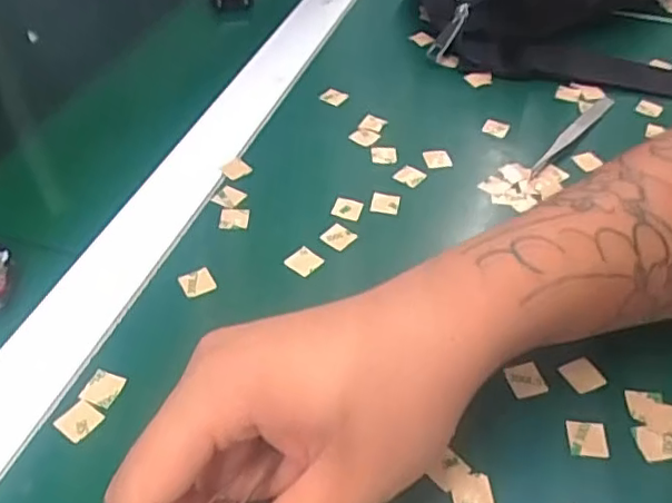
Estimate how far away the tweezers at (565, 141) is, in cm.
41.2
